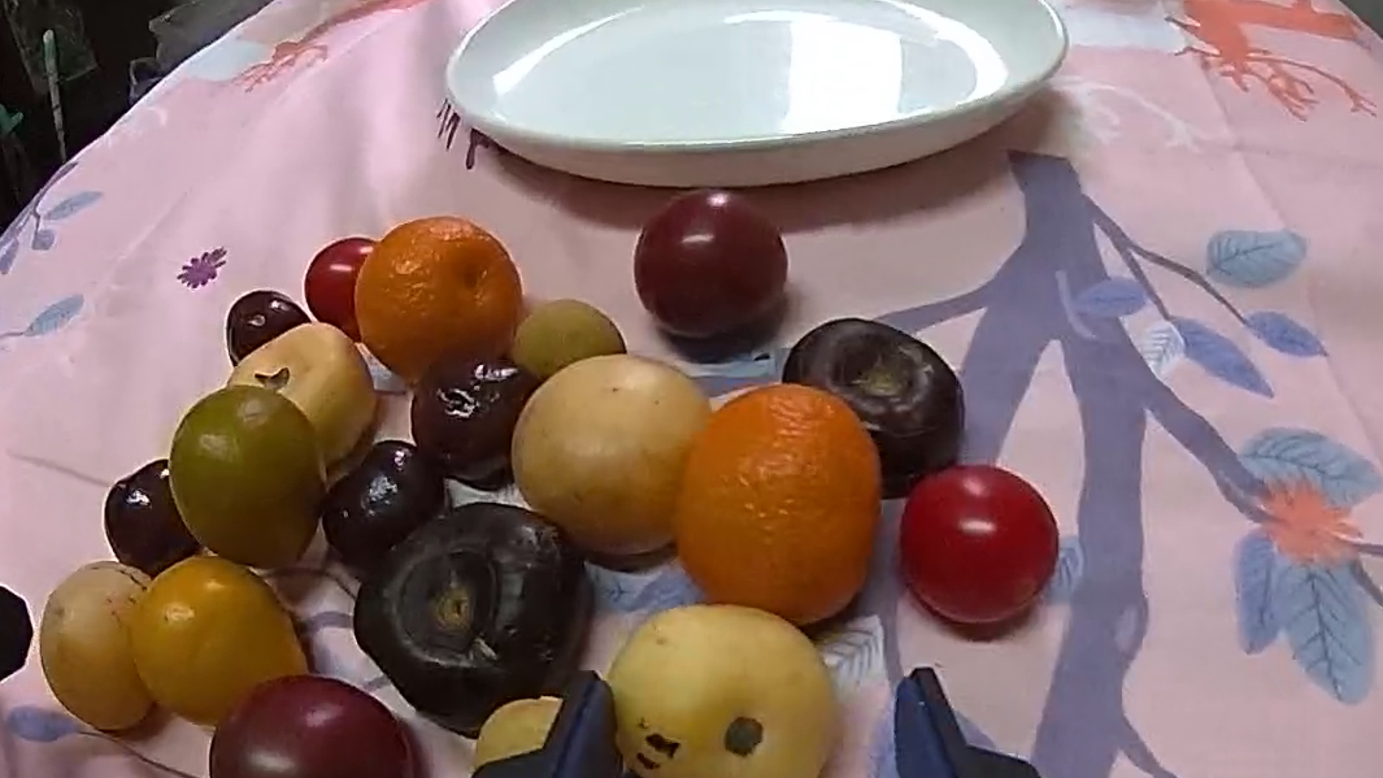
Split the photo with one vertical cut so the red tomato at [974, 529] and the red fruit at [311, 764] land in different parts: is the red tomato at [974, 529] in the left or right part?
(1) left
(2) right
2
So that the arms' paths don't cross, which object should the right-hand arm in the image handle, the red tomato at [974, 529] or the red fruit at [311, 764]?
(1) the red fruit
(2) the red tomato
2
